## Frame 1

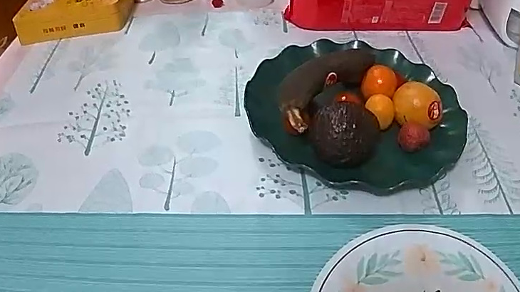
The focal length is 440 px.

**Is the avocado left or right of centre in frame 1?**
right

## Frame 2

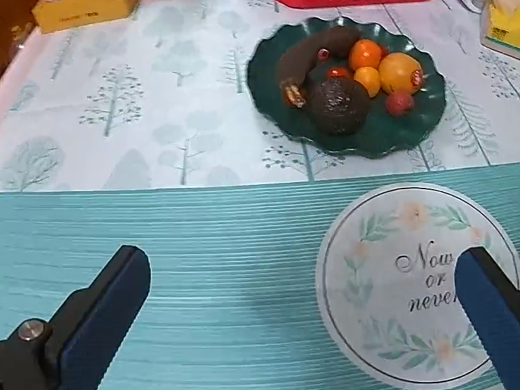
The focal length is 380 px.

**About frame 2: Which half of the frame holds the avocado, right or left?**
right

